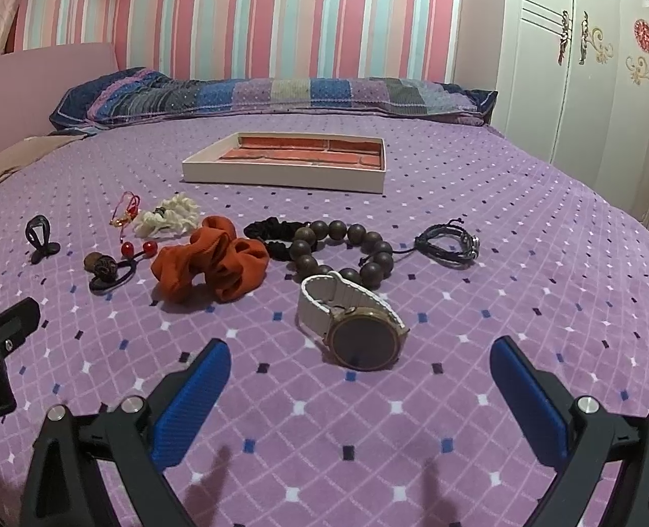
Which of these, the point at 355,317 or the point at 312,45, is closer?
the point at 355,317

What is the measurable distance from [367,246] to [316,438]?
190 mm

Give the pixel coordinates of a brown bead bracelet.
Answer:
(342, 247)

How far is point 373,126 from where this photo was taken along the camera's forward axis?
3.112 feet

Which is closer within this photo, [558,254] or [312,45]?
[558,254]

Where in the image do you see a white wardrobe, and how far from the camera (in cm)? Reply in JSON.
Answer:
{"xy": [587, 39], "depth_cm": 82.4}

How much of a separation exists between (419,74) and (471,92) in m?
0.482

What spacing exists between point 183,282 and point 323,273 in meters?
0.108

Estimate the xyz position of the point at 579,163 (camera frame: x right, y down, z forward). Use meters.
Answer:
(1.346, -0.524, 1.204)

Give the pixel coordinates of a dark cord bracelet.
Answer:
(450, 243)

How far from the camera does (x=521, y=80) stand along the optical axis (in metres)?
1.038

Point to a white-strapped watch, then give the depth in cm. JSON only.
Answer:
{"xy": [352, 325], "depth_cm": 17.9}

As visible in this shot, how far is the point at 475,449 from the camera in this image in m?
0.135

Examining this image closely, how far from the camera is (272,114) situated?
3.687ft

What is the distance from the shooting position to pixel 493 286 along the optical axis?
25.3 cm

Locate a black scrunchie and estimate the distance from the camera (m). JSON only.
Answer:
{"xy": [269, 232], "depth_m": 0.324}

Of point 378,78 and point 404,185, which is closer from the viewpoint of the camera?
point 404,185

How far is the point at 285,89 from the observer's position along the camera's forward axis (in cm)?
114.4

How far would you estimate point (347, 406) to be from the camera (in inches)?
6.45

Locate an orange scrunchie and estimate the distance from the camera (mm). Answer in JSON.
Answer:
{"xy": [209, 263], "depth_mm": 220}

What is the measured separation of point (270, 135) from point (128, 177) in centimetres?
32.3

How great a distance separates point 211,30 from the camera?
57.39 inches

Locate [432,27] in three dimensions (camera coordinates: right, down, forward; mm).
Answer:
(608, -1411, 1407)
